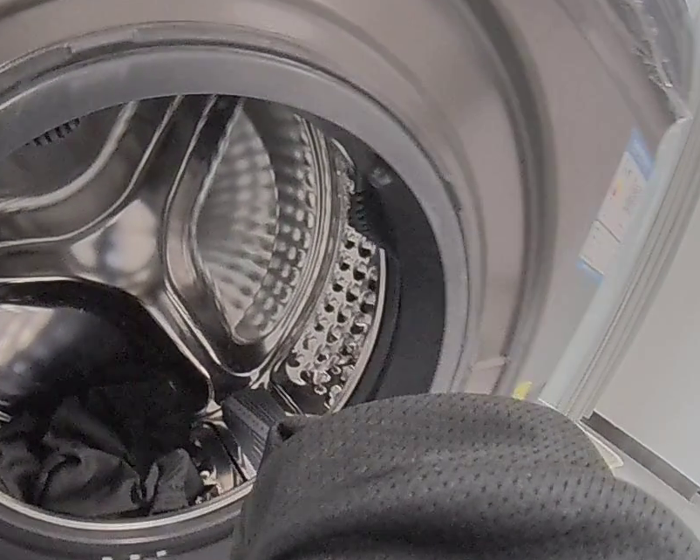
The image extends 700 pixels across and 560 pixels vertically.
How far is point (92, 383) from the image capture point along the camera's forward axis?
0.443 metres

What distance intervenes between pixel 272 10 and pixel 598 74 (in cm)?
19.3

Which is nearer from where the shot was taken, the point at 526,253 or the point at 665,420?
the point at 526,253

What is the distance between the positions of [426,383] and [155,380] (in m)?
0.344

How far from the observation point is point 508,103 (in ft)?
0.741

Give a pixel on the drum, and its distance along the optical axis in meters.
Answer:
(242, 229), 0.501 meters

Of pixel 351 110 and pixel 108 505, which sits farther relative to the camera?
pixel 108 505

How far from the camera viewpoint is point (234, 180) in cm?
47.3

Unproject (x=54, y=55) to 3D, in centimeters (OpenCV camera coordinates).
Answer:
(-8.2, -6.9, 11.2)

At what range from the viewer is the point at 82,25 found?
116 millimetres

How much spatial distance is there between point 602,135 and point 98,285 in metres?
0.432

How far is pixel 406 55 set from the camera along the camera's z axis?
0.186m

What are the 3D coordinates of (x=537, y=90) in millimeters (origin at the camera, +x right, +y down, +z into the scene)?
(94, -98, 221)

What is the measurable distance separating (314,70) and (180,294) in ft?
1.152

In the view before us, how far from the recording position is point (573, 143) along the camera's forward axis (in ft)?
0.826

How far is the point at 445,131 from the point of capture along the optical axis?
0.697 ft

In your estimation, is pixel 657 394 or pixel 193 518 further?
pixel 657 394

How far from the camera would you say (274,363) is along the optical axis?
22.31 inches
